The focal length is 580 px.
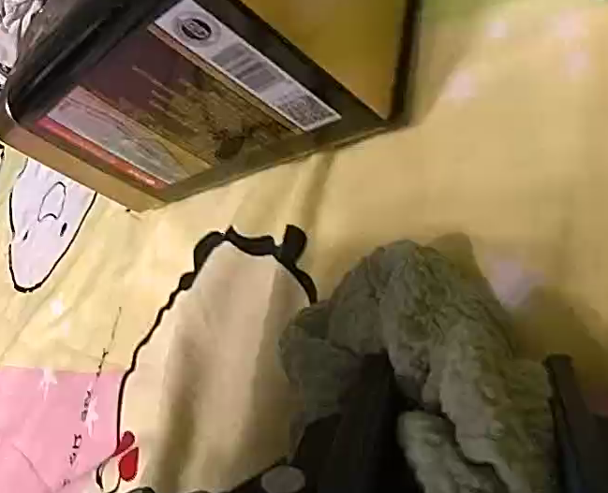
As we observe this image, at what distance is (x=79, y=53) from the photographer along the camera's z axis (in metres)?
0.157

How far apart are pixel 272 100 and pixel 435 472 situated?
0.111 meters

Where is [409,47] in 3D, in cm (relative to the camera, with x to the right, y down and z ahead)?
(3.4, -6.8, 18.5)

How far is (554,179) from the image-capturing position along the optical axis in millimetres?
135

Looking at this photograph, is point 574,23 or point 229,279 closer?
point 574,23

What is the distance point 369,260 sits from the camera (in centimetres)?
13.5

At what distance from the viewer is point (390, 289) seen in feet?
0.411

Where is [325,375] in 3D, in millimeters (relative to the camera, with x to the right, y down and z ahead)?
(4, 29, 128)

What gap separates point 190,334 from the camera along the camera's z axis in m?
0.212

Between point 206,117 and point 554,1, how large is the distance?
0.374 feet

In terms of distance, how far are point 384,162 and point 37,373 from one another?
0.806 feet

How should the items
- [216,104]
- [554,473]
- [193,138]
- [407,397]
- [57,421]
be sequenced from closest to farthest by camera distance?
[554,473] < [407,397] < [216,104] < [193,138] < [57,421]

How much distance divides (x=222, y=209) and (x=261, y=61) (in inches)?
3.47

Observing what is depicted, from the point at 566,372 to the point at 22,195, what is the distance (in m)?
0.432

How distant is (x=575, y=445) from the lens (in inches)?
3.17

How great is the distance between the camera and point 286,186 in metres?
0.203

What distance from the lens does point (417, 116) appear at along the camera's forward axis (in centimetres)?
17.4

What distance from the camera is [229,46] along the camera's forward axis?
14.2cm

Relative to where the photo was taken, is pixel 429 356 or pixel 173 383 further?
pixel 173 383

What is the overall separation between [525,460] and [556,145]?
0.285 feet

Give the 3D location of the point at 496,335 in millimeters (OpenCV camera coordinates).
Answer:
(37, 18, 108)

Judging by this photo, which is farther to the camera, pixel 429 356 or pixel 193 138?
pixel 193 138

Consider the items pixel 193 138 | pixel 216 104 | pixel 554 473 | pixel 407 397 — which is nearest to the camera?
pixel 554 473
